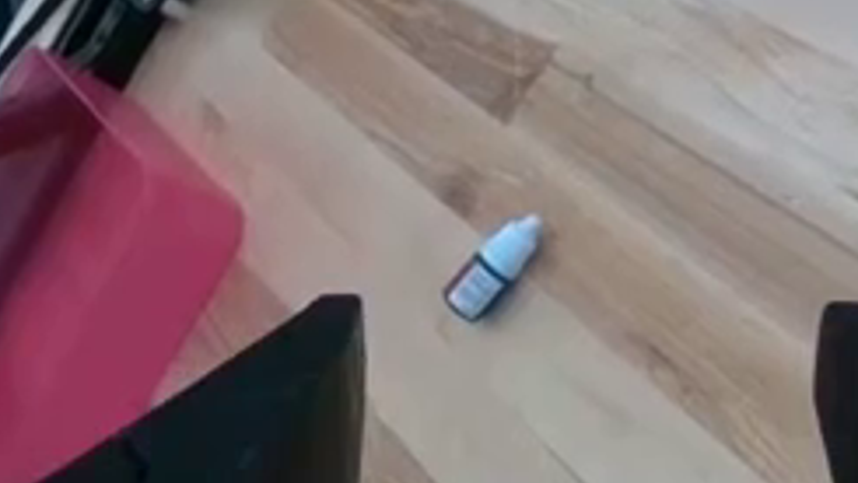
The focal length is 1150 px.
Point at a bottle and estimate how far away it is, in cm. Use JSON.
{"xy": [499, 264], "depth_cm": 44.6}
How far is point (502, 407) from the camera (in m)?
0.444
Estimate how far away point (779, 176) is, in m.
0.401
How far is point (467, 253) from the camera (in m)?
0.480
